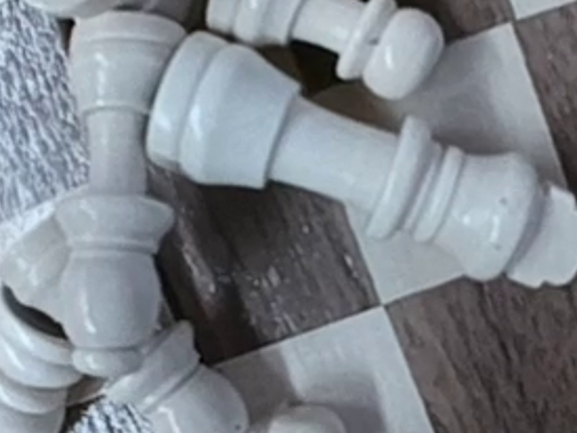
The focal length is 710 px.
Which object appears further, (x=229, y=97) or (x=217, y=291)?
(x=217, y=291)

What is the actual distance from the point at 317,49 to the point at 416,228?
28 mm

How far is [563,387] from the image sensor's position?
9.5cm

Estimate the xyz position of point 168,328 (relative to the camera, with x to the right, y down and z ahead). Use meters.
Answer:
(-0.016, 0.015, 0.094)

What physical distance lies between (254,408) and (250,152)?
0.041 m

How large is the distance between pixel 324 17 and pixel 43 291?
4.9 centimetres

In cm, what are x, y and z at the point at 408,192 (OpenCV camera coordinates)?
(1.4, -0.3, 8.1)

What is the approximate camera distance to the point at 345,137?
83 millimetres

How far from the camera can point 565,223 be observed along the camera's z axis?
0.266ft

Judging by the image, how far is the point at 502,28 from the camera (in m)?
0.090

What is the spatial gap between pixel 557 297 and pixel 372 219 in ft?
0.101

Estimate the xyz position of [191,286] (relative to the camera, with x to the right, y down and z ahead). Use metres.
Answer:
(-0.014, 0.010, 0.102)

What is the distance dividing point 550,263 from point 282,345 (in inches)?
1.57

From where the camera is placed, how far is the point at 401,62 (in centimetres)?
8.2

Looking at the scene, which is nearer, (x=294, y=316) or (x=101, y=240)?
(x=101, y=240)

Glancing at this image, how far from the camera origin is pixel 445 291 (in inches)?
3.78

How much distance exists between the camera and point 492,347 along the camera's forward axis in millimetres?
96

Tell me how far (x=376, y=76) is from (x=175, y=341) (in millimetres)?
43

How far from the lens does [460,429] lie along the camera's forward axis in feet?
0.323

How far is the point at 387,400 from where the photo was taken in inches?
3.92
